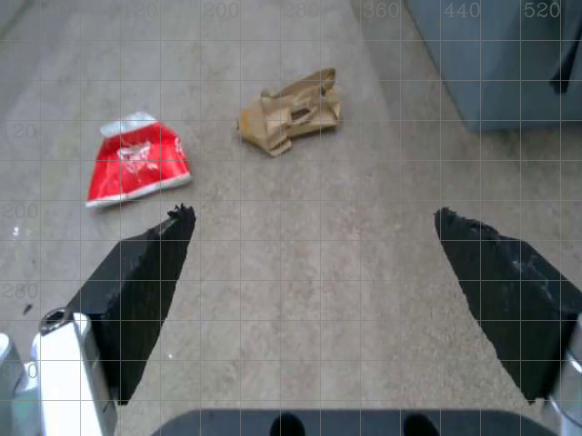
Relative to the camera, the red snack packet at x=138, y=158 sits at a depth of 460 mm.
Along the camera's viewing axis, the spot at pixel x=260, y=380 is 325 mm out.
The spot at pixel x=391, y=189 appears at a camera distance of 435 mm.
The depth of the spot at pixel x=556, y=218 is 386 mm.
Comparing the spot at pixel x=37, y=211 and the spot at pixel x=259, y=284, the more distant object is the spot at pixel x=37, y=211.
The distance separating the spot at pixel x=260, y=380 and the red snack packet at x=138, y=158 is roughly 320 mm.
